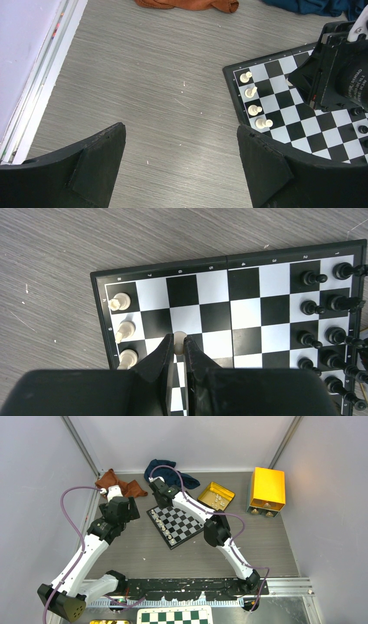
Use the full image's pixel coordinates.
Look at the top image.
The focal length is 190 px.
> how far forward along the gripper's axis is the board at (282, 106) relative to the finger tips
14.6 cm
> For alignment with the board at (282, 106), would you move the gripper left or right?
right
